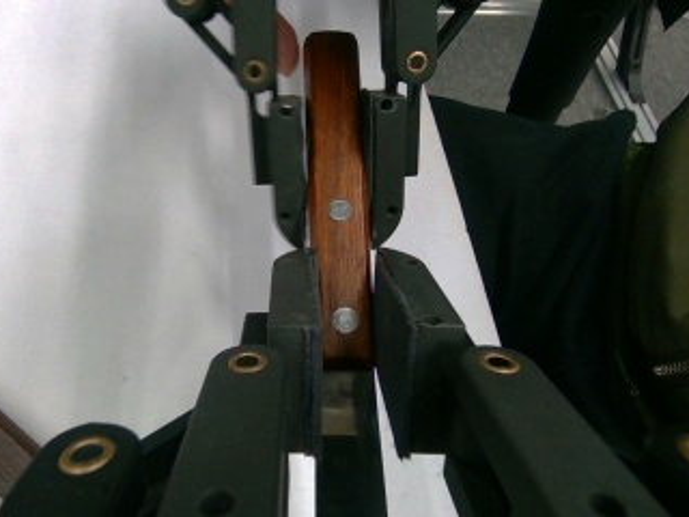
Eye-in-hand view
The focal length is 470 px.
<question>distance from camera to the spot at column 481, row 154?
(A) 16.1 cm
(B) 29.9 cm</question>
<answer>B</answer>
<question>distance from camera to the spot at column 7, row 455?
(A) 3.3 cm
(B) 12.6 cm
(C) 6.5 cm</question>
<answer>B</answer>
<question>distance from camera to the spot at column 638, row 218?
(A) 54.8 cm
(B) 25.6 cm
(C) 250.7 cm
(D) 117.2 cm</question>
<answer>B</answer>
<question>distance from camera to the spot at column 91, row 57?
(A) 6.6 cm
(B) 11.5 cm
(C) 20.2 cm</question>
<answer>C</answer>
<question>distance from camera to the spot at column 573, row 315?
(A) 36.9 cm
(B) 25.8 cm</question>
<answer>B</answer>
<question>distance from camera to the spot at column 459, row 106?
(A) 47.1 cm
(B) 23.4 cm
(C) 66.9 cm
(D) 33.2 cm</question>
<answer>D</answer>
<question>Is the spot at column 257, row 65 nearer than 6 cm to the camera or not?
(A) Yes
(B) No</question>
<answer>B</answer>
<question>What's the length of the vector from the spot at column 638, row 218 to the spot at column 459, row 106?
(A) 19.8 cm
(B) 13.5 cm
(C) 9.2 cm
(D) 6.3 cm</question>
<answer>B</answer>
